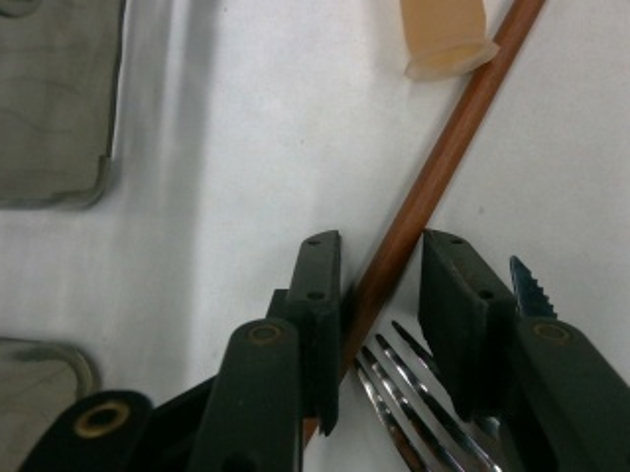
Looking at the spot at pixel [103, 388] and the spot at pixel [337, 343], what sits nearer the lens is the spot at pixel [337, 343].
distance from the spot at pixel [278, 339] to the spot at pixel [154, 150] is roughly 6.9 cm
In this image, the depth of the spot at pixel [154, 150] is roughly 11.3 cm.
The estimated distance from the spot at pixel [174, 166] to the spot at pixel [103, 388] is 6.2 cm.
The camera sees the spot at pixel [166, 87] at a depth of 11.2 cm.
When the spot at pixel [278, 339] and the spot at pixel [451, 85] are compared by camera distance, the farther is the spot at pixel [451, 85].
